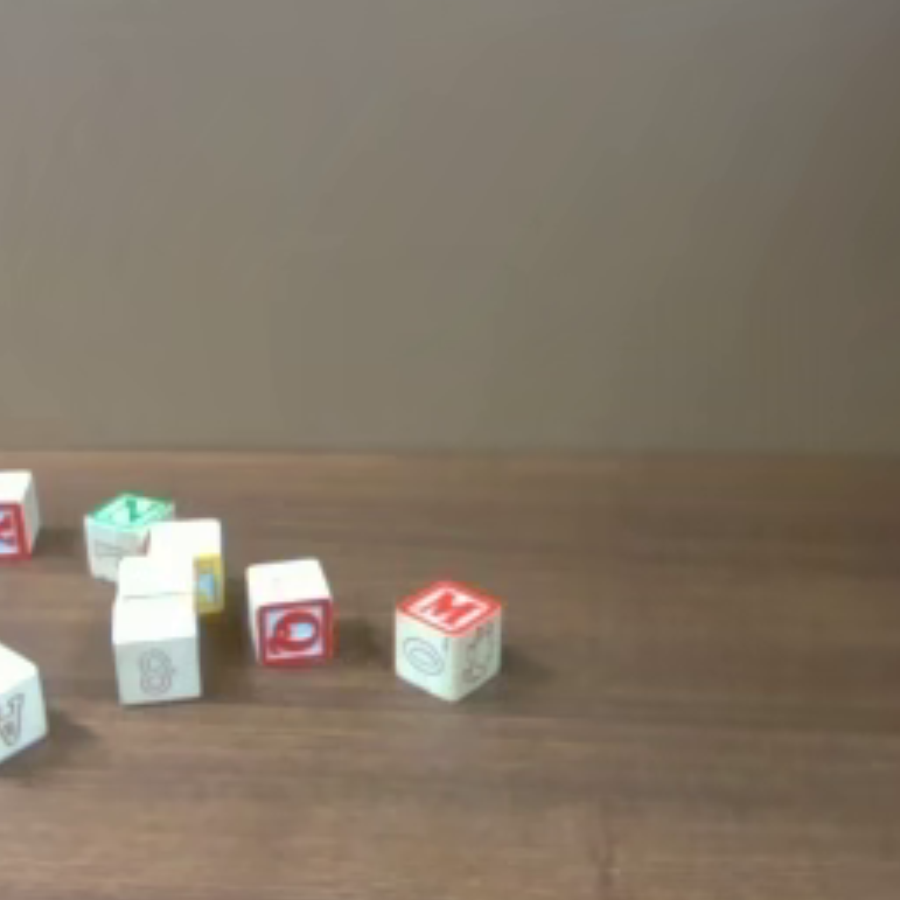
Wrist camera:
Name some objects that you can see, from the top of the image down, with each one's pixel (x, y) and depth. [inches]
1. white letter block: [117, 530], 19.3 in
2. white letter block: [187, 541], 18.8 in
3. white letter block: [138, 576], 17.7 in
4. white letter block: [292, 621], 17.2 in
5. white letter block: [446, 639], 16.3 in
6. white letter block: [155, 639], 16.3 in

